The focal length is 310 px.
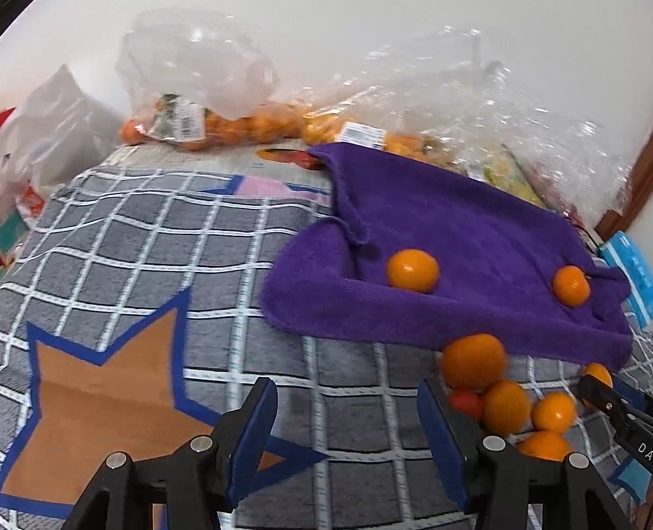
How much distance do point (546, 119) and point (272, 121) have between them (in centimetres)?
36.7

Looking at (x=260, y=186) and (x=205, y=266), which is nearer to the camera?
(x=205, y=266)

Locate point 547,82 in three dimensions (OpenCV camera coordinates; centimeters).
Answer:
(35.9, -33.1, 34.7)

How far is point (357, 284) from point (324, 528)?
0.122 m

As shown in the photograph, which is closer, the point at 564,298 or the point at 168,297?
the point at 168,297

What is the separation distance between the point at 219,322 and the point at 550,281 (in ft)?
1.041

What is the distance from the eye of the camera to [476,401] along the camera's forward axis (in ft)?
0.457

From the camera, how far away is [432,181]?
0.315 meters

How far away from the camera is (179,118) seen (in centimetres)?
27.7

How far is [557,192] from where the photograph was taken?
35.1 centimetres

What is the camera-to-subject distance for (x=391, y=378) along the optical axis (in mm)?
161

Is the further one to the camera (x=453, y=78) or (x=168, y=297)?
(x=453, y=78)

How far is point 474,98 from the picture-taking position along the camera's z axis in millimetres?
352

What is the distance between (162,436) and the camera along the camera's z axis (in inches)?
4.44

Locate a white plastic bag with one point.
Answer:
(55, 126)

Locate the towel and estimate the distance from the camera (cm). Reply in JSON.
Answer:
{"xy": [452, 260], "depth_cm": 24.9}

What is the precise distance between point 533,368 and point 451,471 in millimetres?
174

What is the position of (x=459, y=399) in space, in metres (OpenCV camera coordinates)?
(0.071, 0.070, 0.140)

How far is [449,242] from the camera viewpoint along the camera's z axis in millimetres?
267
